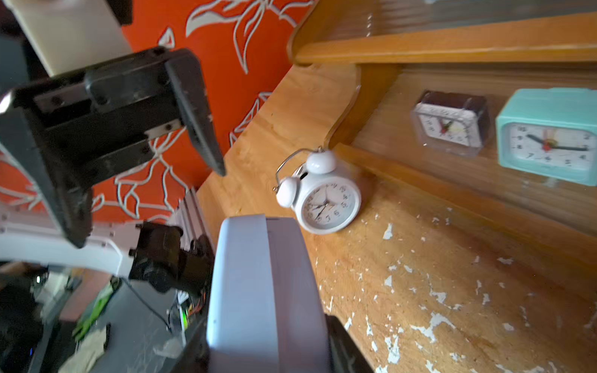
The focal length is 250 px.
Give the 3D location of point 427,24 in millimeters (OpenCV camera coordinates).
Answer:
(96, -115, 205)

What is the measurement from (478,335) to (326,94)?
0.424 meters

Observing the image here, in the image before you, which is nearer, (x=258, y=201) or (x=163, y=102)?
(x=163, y=102)

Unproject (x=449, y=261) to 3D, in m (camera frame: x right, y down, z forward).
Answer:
(0.144, 0.068, 0.263)

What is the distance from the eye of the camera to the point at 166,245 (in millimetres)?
380

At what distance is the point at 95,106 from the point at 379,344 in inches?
12.15

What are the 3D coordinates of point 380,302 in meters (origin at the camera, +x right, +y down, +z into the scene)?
(0.085, 0.115, 0.279)

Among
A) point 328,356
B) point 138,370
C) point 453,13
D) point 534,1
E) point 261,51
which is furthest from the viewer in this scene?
point 261,51

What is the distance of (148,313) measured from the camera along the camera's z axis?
536mm

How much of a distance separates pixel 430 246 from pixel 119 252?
15.89 inches

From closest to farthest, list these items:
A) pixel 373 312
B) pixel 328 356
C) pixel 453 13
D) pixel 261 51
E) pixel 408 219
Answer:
1. pixel 328 356
2. pixel 453 13
3. pixel 373 312
4. pixel 408 219
5. pixel 261 51

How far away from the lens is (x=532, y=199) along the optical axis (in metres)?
0.241

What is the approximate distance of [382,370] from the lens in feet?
0.819

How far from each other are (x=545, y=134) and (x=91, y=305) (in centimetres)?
106.4

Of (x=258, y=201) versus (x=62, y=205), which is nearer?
(x=62, y=205)

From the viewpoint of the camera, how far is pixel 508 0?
0.174m

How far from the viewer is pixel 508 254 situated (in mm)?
243

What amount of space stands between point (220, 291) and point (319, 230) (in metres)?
0.254

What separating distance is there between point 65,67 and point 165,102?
62 mm

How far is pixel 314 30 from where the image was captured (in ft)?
1.014

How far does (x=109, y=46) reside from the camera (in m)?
0.156

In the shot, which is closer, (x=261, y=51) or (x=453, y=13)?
(x=453, y=13)

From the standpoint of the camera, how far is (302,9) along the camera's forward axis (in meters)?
0.685
